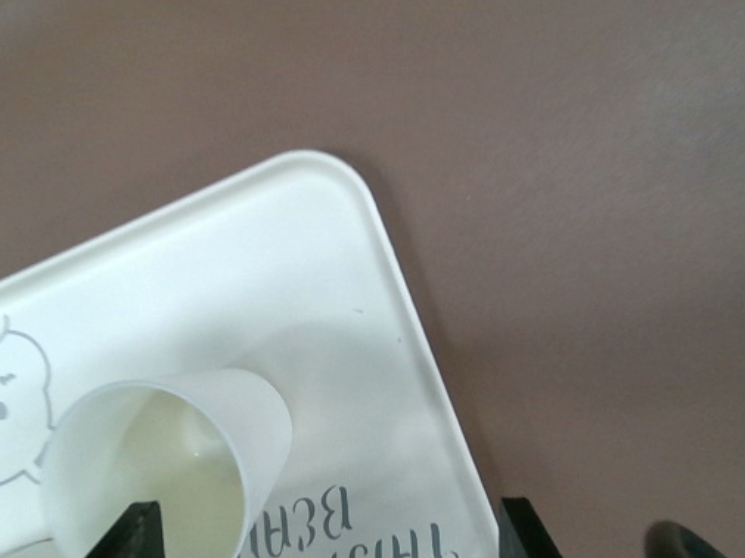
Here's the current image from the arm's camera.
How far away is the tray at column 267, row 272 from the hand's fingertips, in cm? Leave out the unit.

13.0

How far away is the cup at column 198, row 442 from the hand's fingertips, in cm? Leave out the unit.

12.1

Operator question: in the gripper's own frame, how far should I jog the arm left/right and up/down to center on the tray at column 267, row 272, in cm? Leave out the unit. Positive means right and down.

[-3.5, -6.1]

